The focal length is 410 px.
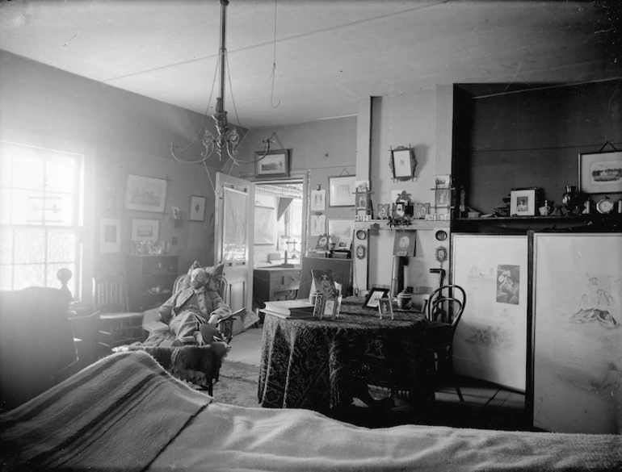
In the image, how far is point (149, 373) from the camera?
1.38 metres

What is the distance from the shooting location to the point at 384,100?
212 inches

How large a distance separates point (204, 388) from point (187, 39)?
10.2 ft

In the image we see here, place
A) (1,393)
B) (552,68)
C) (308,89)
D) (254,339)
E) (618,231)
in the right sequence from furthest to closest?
(254,339), (308,89), (552,68), (618,231), (1,393)

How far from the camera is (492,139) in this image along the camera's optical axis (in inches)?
202

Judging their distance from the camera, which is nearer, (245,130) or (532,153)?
(532,153)

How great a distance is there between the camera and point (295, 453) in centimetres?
113

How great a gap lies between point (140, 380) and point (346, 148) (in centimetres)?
535

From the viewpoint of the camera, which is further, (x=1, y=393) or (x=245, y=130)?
(x=245, y=130)

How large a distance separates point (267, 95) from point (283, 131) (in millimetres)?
1414

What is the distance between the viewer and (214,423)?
49.8 inches

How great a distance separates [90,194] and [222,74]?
3.18 metres

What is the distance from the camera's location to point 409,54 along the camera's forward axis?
13.5 feet

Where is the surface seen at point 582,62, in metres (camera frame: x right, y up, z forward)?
(2.71, 1.74, 4.14)

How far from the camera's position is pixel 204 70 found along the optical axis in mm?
4625

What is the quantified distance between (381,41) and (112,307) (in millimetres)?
4264

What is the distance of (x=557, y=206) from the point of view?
186 inches

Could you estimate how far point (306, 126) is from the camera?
6.65 meters

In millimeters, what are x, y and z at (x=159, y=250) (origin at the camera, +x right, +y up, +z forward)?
(-2133, -205, 5836)

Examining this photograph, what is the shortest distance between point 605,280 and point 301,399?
229 cm

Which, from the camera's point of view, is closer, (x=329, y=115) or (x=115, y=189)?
(x=115, y=189)

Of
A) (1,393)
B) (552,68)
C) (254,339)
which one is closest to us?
(1,393)

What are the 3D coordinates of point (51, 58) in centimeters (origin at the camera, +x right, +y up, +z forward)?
(-271, 186, 433)
